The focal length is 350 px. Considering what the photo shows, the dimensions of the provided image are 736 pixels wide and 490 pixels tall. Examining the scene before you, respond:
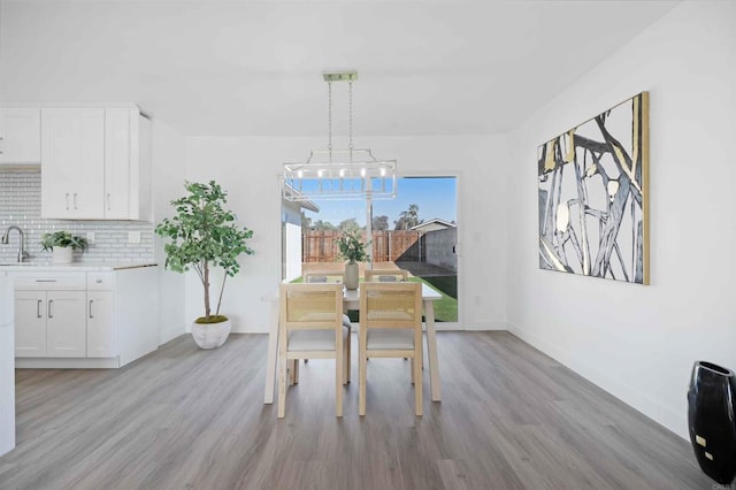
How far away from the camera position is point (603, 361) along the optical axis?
279 centimetres

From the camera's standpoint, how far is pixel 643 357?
94.5 inches

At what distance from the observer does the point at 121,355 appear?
10.9 ft

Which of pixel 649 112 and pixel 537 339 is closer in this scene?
pixel 649 112

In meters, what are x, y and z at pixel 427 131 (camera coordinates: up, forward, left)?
(1.42, 4.43, -0.74)

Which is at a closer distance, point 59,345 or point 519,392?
point 519,392

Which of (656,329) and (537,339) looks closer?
(656,329)

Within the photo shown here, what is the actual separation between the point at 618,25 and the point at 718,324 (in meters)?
1.92

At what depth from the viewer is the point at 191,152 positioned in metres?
4.59

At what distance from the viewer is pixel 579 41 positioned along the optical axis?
248cm

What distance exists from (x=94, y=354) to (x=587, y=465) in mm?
3918

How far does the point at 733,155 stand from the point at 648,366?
4.51 feet

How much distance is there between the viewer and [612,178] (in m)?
2.62

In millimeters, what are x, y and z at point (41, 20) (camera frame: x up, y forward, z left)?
(1429, 2250, 2072)

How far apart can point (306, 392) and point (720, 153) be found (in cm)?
302

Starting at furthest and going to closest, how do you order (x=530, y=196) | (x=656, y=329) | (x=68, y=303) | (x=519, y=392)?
(x=530, y=196), (x=68, y=303), (x=519, y=392), (x=656, y=329)

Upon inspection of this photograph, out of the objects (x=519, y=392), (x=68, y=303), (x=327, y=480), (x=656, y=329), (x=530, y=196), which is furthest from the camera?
(x=530, y=196)

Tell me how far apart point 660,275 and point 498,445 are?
4.90ft

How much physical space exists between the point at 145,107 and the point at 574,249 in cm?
437

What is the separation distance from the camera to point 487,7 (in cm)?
211

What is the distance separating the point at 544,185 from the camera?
3633 millimetres

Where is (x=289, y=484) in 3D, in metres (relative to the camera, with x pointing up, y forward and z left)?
(-1.15, 1.70, 0.38)

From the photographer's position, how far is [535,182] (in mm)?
3893
